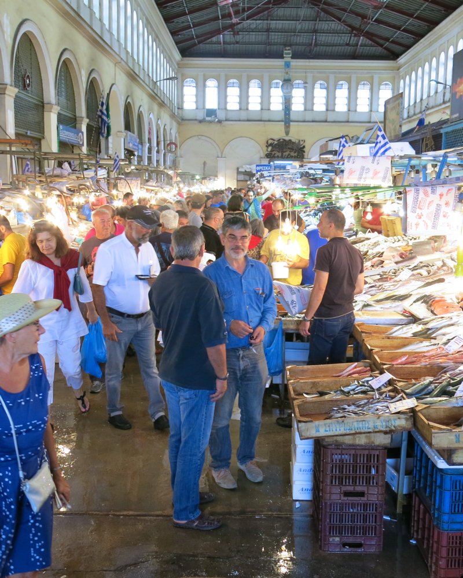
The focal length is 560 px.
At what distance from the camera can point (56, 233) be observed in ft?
15.0

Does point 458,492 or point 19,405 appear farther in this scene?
point 458,492

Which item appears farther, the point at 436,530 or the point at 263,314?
the point at 263,314

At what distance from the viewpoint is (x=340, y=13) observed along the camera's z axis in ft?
114

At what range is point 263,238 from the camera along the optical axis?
8.87 meters

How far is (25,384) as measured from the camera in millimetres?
2352

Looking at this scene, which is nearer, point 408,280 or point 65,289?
point 65,289

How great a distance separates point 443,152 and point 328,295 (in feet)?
8.44

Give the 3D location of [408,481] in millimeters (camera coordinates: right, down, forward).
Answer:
(1184, 1288, 3736)

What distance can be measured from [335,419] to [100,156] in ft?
46.9

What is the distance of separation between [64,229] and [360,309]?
4.33 m

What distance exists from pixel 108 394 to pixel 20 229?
483 centimetres

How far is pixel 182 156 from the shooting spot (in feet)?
141

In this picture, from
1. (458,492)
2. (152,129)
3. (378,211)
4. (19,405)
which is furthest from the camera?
(152,129)

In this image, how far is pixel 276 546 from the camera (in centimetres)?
333

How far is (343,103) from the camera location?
139 ft

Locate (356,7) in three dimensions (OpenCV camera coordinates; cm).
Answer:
(729, -1646, 3272)

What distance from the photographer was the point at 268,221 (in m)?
10.8

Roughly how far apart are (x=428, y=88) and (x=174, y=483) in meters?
34.8

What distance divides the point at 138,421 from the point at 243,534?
1947 mm

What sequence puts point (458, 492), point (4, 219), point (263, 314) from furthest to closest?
point (4, 219), point (263, 314), point (458, 492)

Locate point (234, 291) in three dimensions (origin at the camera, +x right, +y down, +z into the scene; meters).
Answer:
(0.02, 0.02, 3.82)

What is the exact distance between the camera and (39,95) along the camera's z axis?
14500mm
